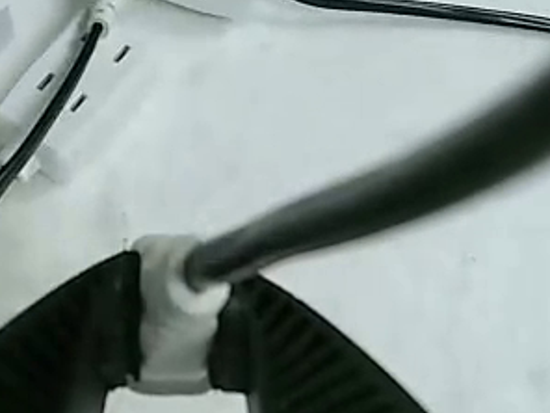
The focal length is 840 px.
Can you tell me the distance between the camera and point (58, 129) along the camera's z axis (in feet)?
0.800

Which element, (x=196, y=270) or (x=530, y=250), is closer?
(x=196, y=270)

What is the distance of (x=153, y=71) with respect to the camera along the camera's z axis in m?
0.269

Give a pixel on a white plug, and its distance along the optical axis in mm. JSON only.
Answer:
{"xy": [164, 339], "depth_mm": 123}

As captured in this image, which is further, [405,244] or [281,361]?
[405,244]

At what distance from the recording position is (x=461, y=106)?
0.965 feet

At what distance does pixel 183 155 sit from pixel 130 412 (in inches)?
3.22

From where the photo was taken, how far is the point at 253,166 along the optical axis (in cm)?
26.9

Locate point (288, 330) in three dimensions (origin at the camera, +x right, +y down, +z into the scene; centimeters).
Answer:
(0.2, 1.7, 11.8)

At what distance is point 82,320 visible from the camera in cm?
11.4

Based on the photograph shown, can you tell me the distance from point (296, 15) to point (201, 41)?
37 millimetres

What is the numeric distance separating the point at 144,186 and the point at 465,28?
133 mm

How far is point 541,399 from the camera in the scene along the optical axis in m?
0.254

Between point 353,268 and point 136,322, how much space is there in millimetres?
144

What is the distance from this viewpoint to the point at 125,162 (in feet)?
0.855

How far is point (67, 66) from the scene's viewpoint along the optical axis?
0.250 metres

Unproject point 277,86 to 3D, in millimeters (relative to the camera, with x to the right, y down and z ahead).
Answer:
(1, -40, 284)
